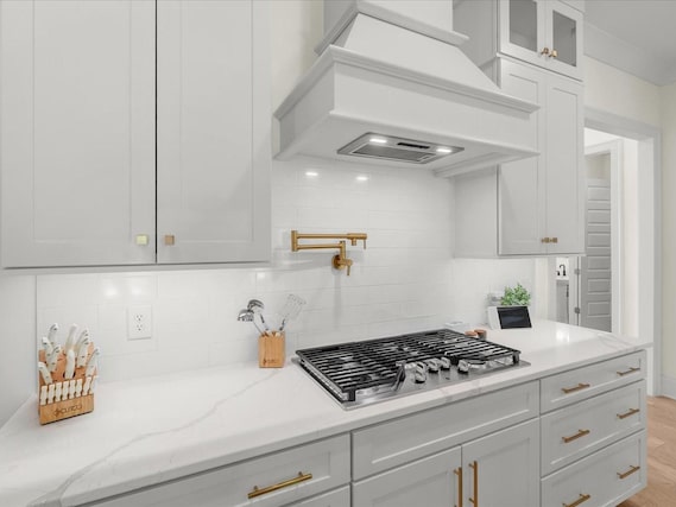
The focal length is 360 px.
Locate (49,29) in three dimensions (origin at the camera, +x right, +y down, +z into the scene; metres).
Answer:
(-0.85, -0.66, 1.05)

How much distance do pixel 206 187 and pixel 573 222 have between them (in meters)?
2.18

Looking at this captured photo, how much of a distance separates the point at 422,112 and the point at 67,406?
161 cm

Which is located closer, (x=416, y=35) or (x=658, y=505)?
(x=416, y=35)

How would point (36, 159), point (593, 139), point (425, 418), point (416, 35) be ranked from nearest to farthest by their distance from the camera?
point (36, 159) → point (425, 418) → point (416, 35) → point (593, 139)

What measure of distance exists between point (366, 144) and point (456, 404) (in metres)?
1.11

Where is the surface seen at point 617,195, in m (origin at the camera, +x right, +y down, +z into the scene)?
(2.91, -0.61, 3.84)

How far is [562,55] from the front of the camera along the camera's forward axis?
223cm

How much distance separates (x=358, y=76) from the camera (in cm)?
131

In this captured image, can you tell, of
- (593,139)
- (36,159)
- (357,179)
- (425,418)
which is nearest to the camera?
(36,159)

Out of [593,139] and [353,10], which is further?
[593,139]

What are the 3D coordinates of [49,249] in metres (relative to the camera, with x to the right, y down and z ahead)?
(-0.85, -0.01, 1.06)

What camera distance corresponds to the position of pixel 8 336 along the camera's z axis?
1243 mm

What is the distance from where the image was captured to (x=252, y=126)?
132cm

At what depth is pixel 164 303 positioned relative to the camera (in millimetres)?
1540

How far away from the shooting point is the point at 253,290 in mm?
1709

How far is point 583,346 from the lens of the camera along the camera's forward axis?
6.44 feet

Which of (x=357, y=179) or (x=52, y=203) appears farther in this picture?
(x=357, y=179)

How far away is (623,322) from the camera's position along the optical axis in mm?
3870

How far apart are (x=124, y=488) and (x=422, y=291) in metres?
1.68

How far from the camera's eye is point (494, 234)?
2026mm

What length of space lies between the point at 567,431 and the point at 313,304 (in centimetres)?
134

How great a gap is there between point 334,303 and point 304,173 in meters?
0.68
